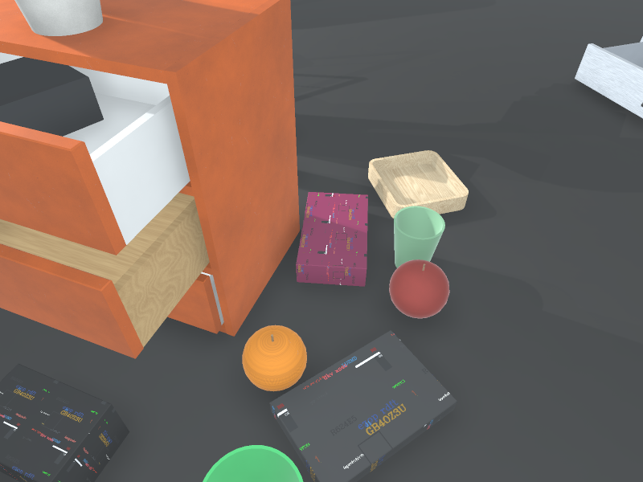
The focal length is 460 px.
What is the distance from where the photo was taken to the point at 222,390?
1.723ft

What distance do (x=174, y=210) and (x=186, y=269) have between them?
0.418 feet

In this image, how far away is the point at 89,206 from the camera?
326 millimetres

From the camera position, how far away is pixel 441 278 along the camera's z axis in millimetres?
565

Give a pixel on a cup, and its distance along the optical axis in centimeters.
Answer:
[417,227], 65.8 centimeters

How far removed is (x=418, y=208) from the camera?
0.64 meters

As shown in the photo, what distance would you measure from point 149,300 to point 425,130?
70.0 centimetres

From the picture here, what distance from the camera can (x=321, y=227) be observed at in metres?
0.67

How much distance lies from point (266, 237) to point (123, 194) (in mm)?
261

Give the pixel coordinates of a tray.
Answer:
[417, 182]

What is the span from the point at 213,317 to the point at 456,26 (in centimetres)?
122.6

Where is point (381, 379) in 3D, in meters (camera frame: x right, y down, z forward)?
(0.067, 0.154, 0.512)

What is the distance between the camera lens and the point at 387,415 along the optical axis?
482 mm

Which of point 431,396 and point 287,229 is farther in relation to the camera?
point 287,229

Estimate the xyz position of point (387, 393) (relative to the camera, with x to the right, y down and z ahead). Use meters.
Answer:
(0.072, 0.165, 0.500)

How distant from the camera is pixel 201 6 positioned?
455mm

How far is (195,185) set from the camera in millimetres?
419

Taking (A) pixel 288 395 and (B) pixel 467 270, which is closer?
(A) pixel 288 395

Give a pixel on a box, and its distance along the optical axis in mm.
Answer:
(333,239), 653 mm
